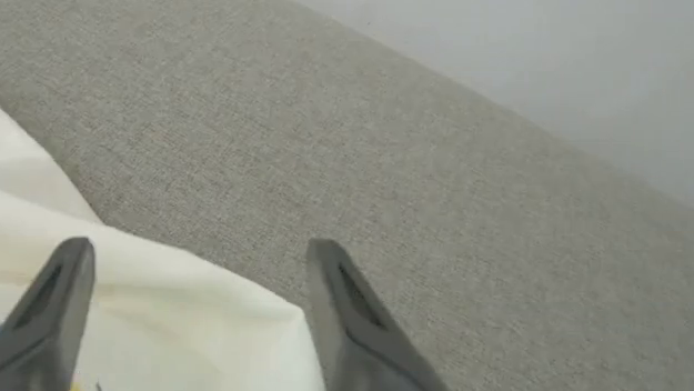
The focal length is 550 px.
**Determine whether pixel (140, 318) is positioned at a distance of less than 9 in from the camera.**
Yep.

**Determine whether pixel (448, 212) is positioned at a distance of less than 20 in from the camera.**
Yep.

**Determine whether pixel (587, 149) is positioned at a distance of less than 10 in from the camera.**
Nope.

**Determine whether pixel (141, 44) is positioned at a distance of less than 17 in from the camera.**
Yep.

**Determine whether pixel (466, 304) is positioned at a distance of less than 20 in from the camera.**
Yep.

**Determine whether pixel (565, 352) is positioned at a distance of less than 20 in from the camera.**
Yep.

